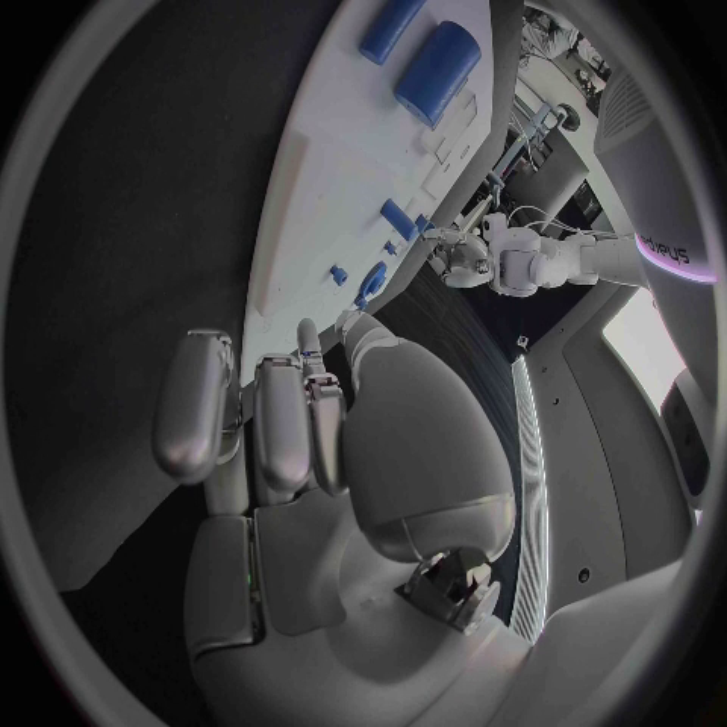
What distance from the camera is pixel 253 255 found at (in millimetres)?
115

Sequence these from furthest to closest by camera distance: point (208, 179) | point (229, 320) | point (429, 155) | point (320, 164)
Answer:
point (429, 155), point (229, 320), point (320, 164), point (208, 179)

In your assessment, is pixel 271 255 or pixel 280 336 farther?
pixel 280 336

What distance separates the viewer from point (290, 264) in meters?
0.126

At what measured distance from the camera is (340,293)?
10.72 inches

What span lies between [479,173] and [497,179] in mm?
900

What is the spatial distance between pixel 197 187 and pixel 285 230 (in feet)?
0.167

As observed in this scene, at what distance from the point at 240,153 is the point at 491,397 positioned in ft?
7.502

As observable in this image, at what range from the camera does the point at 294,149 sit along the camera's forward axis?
7.5 centimetres

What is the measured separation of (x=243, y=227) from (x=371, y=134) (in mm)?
100

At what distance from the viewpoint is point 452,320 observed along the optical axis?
1939mm

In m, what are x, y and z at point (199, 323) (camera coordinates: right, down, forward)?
(-0.105, -0.021, 0.111)

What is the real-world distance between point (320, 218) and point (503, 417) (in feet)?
7.906

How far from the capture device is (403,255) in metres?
0.411

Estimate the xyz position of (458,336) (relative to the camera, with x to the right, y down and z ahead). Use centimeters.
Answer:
(99.4, -20.2, 187.2)

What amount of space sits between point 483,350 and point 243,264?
8.696 feet

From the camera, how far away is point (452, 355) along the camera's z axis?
5.362 feet

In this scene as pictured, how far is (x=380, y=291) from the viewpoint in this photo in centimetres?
48.0

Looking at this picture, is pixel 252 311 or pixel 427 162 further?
pixel 427 162

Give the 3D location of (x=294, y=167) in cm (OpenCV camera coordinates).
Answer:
(-3.1, -7.6, 8.0)

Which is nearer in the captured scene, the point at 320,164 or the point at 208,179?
the point at 208,179

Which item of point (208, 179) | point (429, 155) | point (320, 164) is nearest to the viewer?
point (208, 179)

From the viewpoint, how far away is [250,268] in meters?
0.125
